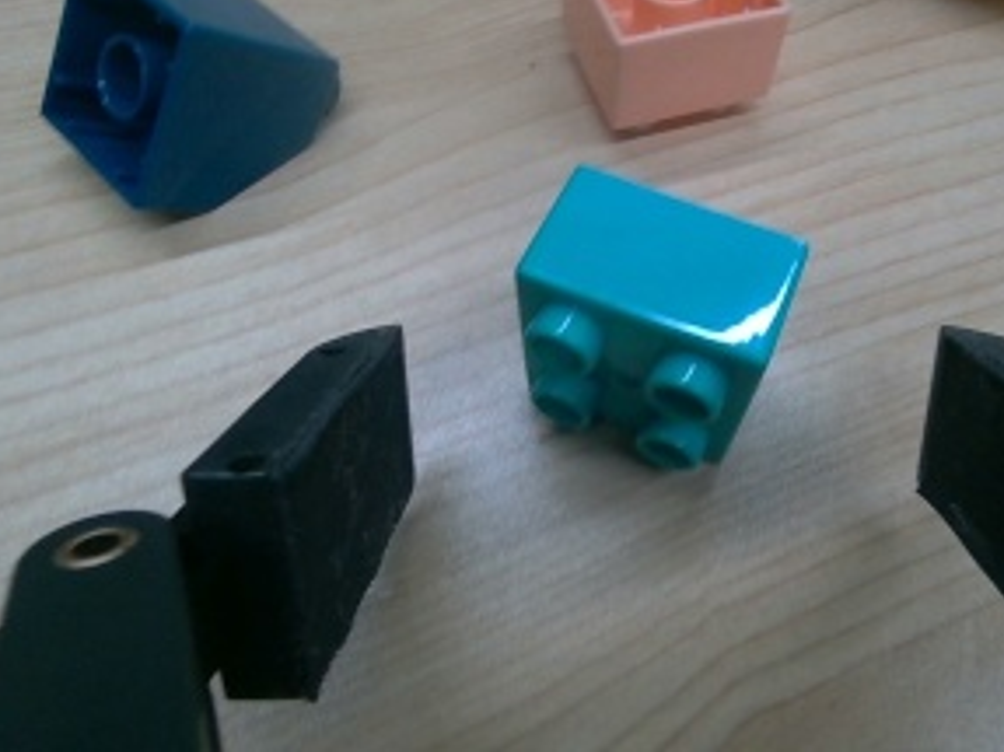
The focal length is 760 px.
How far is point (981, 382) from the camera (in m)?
0.08
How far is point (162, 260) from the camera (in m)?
0.13
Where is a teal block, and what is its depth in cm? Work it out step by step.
Pixel: (659, 281)
Opposite edges: (514, 277), (768, 367)
Size in pixels = √((768 - 514)² + (367 - 277)²) = 269 px
Real size ≈ 3.2 cm
Distance from the camera = focal length · real size / size in pixels = 760 · 3.2 / 269 = 9.0 cm
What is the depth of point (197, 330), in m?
0.12
